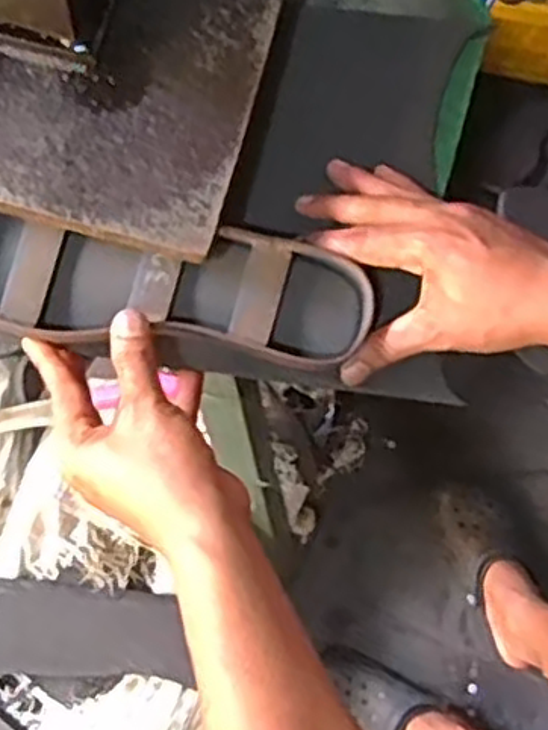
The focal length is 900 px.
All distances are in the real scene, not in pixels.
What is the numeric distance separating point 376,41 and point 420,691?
939 mm

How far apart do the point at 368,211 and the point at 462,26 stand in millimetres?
164

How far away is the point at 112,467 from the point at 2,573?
664 millimetres

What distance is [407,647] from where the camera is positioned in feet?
4.170

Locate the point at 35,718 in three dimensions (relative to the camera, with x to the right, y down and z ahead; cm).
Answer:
(-27.8, 41.0, 104.0)

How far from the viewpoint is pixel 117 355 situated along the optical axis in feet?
1.608

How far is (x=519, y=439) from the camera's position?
4.374ft

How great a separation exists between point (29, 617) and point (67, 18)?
0.771 meters

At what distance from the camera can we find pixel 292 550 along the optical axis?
1.279 m

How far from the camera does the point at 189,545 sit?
0.419m

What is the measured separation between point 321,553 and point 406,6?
862mm

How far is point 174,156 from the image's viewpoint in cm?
49.6

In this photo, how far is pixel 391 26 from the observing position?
594 mm

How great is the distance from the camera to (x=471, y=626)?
1.272 metres

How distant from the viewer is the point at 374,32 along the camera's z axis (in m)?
0.594

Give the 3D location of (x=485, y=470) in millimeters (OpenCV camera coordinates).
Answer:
(304, 152, 1321)

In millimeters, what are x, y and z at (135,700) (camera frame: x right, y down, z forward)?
(-161, 386, 1037)
